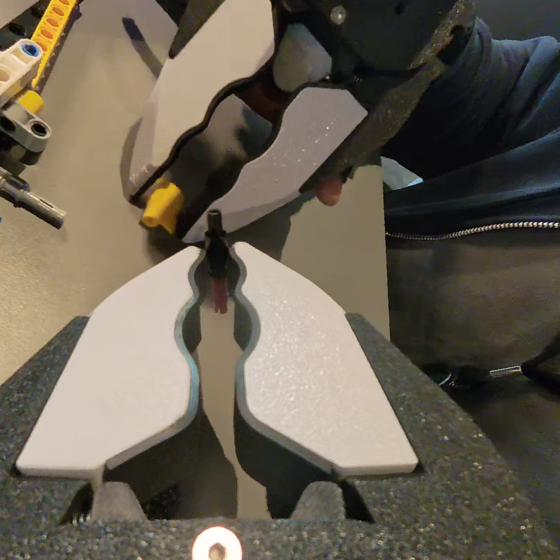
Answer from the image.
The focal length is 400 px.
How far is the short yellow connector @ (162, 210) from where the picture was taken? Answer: 0.171 metres.
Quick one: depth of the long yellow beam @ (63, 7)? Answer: 0.154 metres.
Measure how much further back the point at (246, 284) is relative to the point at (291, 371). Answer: 0.024 metres.
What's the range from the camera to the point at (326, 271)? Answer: 0.251 metres.
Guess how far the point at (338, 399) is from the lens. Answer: 0.077 metres.
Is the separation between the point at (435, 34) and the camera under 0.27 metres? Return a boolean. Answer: True
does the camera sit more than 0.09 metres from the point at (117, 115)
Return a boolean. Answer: True
